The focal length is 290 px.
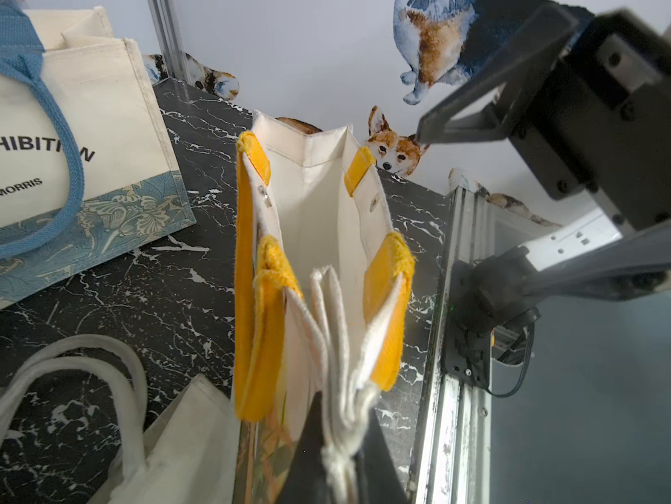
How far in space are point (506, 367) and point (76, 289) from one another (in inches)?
24.43

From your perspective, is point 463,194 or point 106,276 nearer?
point 106,276

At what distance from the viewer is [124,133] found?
325mm

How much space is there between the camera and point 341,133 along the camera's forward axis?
0.819ft

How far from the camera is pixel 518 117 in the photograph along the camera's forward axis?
0.538 ft

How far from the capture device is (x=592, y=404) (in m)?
0.436

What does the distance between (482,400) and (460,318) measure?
10.9cm

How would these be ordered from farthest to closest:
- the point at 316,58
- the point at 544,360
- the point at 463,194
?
1. the point at 463,194
2. the point at 316,58
3. the point at 544,360

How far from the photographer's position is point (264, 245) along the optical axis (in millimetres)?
132

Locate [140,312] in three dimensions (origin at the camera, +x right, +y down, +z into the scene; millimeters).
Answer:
(-257, 73, 387)

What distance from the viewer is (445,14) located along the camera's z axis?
0.461m

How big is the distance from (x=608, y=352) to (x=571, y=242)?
0.302 meters

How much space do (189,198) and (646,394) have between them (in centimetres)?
82.6

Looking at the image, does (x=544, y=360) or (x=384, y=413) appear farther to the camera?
(x=544, y=360)

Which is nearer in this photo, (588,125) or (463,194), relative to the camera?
(588,125)

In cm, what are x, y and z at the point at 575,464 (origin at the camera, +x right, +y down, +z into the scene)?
(33.0, 27.1, 38.7)

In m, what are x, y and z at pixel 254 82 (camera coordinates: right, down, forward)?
(-0.189, -0.372, 0.667)

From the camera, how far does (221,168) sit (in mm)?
547

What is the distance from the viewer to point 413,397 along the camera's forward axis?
39.3 centimetres

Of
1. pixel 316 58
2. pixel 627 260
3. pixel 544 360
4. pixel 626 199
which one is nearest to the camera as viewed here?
pixel 627 260

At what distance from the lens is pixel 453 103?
0.131 meters

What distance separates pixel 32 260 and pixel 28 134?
0.462ft

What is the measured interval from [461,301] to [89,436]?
1.580ft
